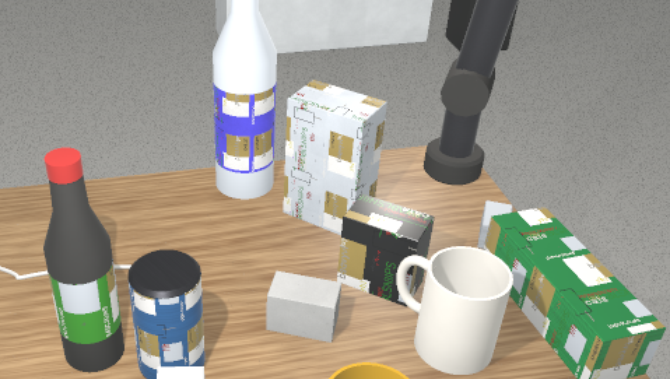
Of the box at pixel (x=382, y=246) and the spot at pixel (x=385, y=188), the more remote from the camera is the spot at pixel (x=385, y=188).
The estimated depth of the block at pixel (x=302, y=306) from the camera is 0.765 metres.
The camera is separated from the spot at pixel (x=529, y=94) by 2.631 metres.
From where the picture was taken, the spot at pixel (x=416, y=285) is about 0.849 metres away.
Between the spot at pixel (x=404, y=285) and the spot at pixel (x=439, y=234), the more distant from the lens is the spot at pixel (x=439, y=234).
